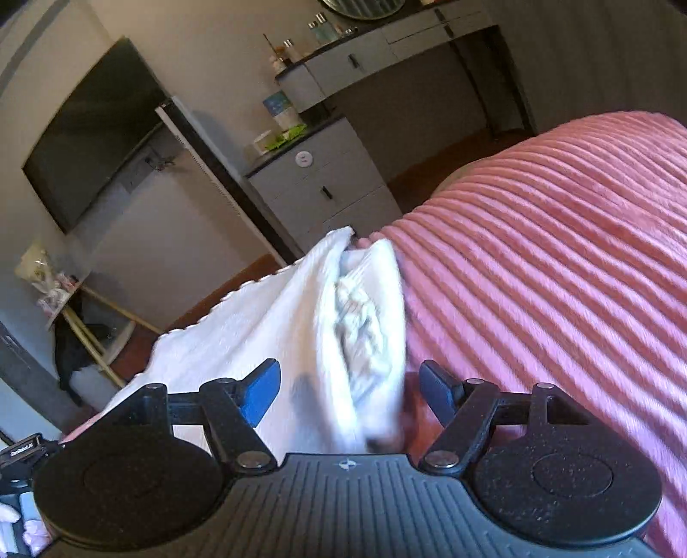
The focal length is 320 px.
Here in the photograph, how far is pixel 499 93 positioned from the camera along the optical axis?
1.17 metres

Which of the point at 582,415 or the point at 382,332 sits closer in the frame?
the point at 582,415

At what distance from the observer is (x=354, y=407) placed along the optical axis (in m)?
0.13

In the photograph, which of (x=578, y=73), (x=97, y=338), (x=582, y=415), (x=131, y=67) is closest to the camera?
(x=582, y=415)

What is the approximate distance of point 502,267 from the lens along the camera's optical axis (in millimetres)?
160

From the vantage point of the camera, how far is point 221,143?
1.24m

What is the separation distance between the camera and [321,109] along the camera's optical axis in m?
1.02

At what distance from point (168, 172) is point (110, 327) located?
1.08 metres

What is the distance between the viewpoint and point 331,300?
7.33 inches

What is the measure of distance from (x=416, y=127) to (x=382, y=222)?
597 millimetres

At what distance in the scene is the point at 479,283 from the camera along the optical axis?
162 millimetres

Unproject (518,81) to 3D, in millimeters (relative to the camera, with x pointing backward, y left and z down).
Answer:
(-947, -686, -858)

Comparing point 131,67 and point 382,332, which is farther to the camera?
point 131,67

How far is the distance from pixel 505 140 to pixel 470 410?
1.62 meters

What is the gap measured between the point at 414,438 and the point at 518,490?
8.7 cm

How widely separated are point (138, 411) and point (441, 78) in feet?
5.42

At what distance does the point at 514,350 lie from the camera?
0.13m

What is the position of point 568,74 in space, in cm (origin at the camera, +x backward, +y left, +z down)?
(-67.5, -72.3, -72.2)

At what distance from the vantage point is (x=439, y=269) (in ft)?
0.61

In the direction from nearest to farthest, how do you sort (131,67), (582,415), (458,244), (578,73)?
(582,415) → (458,244) → (578,73) → (131,67)

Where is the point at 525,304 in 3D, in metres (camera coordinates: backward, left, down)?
(-0.137, -0.084, 0.005)

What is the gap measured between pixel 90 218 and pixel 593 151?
6.628 ft

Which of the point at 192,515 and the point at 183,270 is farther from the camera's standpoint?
the point at 183,270
